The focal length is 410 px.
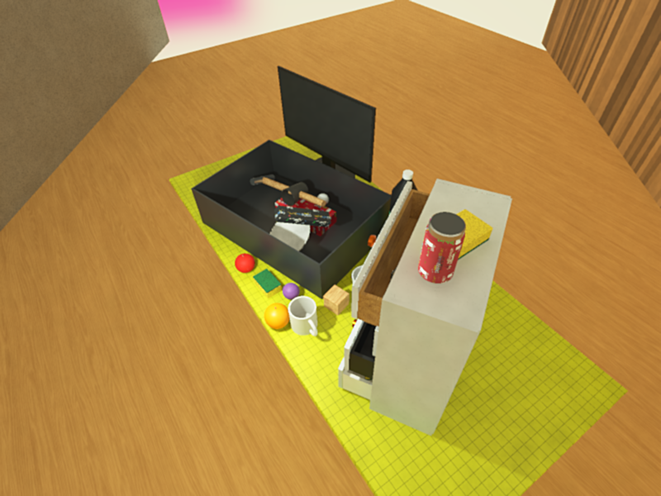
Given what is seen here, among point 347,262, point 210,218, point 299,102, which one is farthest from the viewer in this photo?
point 299,102

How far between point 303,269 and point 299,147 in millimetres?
850

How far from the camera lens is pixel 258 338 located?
229.5cm

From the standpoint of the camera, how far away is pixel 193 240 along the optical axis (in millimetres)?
2842

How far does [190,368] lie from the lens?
2180 millimetres

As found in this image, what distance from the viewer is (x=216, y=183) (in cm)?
154.5

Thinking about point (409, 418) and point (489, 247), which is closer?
point (489, 247)

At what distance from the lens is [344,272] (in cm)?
137.3

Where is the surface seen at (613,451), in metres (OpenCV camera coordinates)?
(1.285, 0.925, 1.852)

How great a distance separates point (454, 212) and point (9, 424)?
92.61 inches

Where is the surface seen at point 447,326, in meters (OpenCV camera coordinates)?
(0.200, 0.135, 0.696)

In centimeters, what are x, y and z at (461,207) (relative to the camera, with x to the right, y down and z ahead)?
(28.4, -8.7, 88.4)

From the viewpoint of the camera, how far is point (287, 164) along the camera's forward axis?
5.534 feet

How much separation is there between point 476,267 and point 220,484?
162.8 centimetres

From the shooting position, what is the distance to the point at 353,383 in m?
1.06

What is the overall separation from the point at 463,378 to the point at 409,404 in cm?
24.9

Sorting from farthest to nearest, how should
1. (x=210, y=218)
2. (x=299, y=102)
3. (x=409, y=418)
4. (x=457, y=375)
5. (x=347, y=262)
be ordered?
(x=299, y=102) > (x=210, y=218) > (x=347, y=262) > (x=409, y=418) > (x=457, y=375)

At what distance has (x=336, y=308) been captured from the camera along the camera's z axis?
1.26 m

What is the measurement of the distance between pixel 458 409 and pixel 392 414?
7.12 inches

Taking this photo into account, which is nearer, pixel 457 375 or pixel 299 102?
pixel 457 375

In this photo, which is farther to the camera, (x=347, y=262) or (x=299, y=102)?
(x=299, y=102)

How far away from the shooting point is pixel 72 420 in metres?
2.00

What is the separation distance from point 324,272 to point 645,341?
2.05 meters
